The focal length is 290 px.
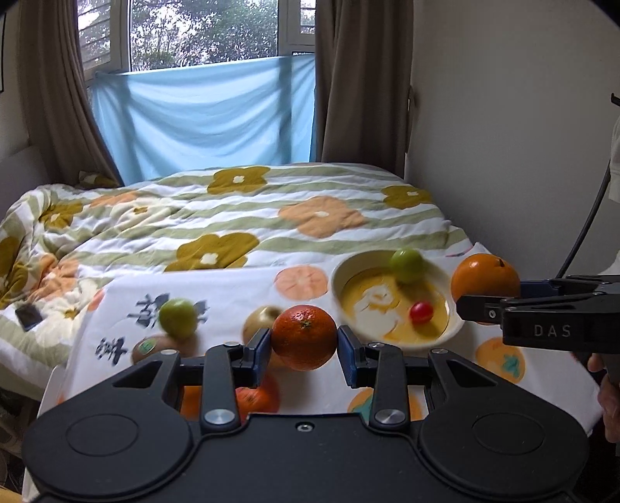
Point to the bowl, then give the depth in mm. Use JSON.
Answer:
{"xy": [340, 278], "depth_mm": 410}

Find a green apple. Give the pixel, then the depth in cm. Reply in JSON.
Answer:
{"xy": [407, 265], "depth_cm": 40.4}

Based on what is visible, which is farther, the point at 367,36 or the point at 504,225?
the point at 367,36

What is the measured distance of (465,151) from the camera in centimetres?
98.2

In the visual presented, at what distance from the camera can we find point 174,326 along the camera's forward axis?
0.321 metres

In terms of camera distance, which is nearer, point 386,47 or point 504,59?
point 504,59

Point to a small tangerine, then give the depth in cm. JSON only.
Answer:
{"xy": [304, 336], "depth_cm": 13.2}

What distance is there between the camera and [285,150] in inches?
61.69

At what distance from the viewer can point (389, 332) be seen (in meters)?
0.351

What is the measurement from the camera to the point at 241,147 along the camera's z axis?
1499 mm

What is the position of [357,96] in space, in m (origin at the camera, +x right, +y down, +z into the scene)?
(0.268, -0.876, 1.264)

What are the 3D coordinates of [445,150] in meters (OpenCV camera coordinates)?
(0.628, -0.531, 1.110)

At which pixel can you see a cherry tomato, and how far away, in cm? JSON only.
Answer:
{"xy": [420, 312], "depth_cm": 35.2}

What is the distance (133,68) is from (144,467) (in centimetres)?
178.1

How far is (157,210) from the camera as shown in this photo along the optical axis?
0.988 meters

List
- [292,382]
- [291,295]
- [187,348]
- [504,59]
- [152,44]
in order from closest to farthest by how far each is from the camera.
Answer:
1. [292,382]
2. [187,348]
3. [291,295]
4. [504,59]
5. [152,44]

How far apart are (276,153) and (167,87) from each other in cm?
74.9

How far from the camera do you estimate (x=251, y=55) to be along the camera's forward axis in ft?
3.977

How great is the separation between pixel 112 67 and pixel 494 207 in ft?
6.452

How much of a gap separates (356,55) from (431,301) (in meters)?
1.307

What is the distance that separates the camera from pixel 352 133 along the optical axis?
1.400 meters
